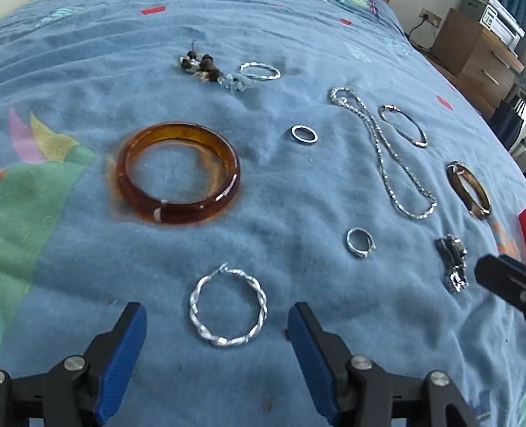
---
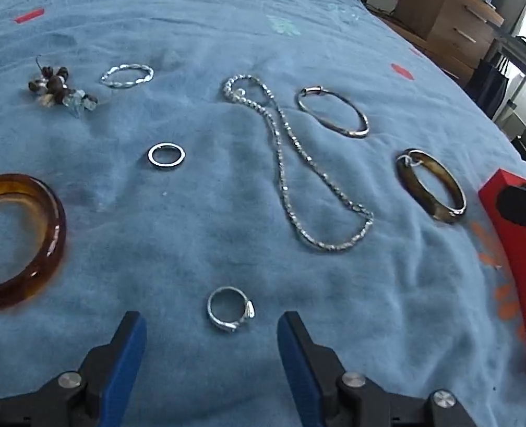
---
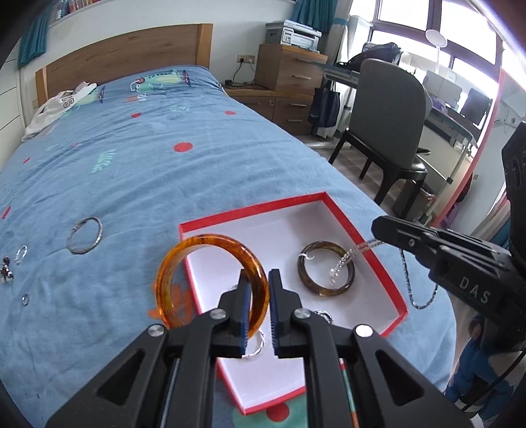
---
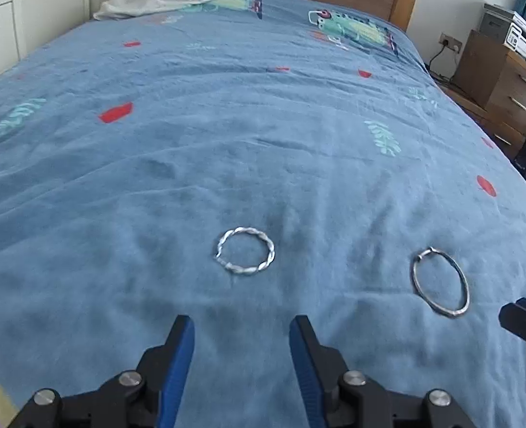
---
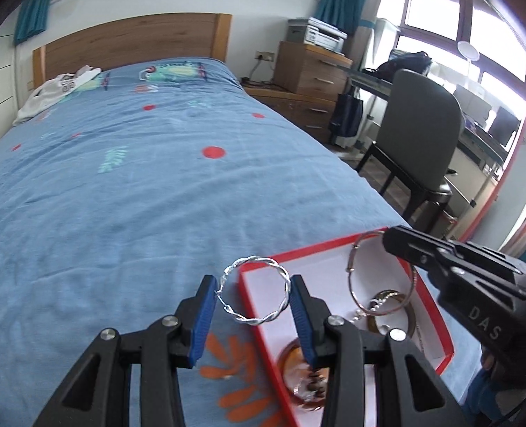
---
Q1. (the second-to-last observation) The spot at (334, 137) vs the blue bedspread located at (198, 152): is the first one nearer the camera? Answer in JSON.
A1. {"value": false}

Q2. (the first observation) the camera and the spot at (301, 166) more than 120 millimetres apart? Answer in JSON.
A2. {"value": true}

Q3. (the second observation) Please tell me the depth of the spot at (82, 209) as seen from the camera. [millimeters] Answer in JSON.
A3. {"value_mm": 145}

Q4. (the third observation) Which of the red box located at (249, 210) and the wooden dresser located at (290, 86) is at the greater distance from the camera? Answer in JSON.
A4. {"value": "wooden dresser"}

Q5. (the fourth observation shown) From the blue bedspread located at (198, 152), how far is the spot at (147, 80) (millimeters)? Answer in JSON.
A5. {"value_mm": 209}

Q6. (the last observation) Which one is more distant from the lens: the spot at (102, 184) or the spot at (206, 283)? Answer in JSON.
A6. {"value": "spot at (102, 184)"}

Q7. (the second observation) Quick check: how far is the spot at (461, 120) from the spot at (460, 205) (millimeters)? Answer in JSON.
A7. {"value_mm": 238}

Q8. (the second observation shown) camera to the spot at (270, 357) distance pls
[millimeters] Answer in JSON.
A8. {"value_mm": 128}

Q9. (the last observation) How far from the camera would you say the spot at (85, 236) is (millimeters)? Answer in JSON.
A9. {"value_mm": 201}

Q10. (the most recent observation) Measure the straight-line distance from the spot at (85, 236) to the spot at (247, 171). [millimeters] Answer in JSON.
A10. {"value_mm": 268}

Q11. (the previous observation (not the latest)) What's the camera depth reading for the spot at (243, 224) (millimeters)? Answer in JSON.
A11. {"value_mm": 222}

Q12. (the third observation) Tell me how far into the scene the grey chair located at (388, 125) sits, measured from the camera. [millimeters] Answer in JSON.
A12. {"value_mm": 697}

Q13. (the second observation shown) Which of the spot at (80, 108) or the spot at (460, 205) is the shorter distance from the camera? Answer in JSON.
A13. {"value": "spot at (80, 108)"}

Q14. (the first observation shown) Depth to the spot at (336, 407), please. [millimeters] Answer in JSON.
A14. {"value_mm": 62}

